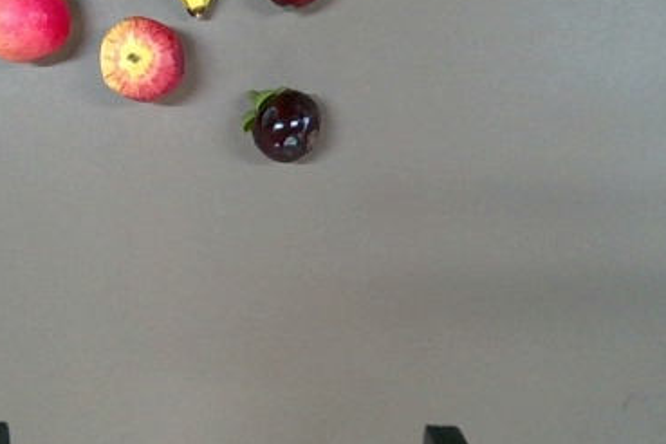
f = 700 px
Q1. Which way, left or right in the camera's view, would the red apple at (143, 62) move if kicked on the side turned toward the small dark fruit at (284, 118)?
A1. Left

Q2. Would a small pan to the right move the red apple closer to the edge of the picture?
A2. Yes

